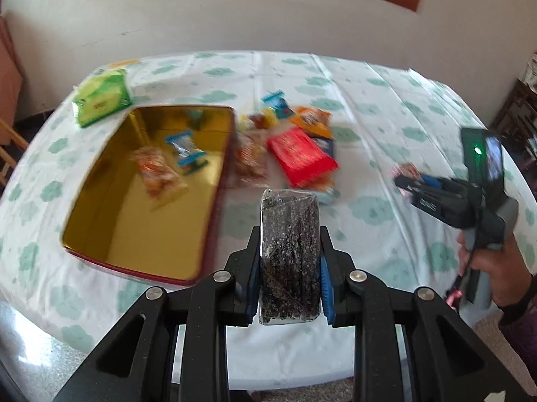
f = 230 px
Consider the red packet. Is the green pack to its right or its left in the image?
left
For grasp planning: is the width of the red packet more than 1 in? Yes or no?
yes
